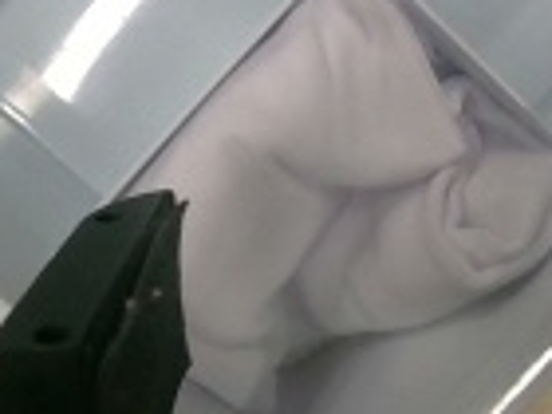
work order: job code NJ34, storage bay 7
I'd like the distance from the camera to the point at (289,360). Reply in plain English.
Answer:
Looks like 162 millimetres.
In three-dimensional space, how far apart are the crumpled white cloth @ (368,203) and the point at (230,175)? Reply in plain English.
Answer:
Approximately 26 millimetres.
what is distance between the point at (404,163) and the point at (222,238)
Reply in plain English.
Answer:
Roughly 34 millimetres.
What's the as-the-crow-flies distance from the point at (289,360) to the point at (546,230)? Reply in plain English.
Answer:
Looks like 54 millimetres.
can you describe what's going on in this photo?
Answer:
a pale, soft-looking cloth lies bunched up in what looks like a grey container or compartment with straight edges. a black gripper finger pokes in from the lower left. the picture is a bit blurry, with bright reflections on the shiny grey surfaces.
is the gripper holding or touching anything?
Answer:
it doesn't look like it's gripping anything
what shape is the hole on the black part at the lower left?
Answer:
the hole looks like a small oval.
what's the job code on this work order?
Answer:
the job code is NJ34.
